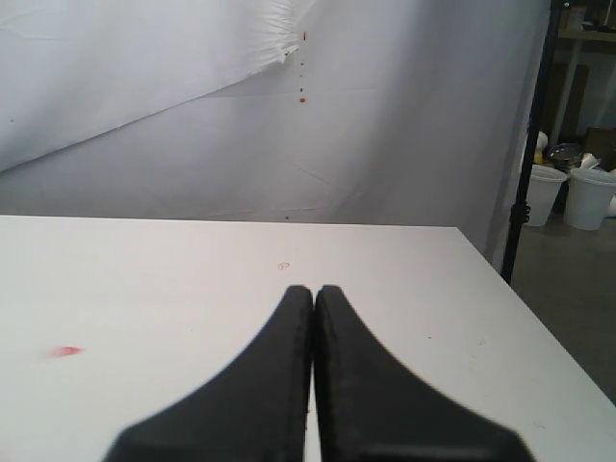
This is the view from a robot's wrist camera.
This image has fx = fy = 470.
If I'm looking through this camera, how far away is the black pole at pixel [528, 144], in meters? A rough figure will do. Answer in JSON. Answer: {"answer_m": 0.97}
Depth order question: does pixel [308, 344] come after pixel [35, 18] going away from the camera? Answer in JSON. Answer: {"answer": false}
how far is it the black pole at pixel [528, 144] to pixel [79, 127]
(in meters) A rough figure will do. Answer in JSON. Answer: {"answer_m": 0.88}
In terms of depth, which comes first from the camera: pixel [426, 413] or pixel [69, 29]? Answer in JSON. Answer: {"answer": "pixel [426, 413]"}
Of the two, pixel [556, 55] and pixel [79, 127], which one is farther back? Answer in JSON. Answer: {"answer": "pixel [556, 55]"}
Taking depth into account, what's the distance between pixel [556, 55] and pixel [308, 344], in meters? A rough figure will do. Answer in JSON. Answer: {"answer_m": 3.95}
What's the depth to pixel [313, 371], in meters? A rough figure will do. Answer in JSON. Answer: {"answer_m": 0.11}
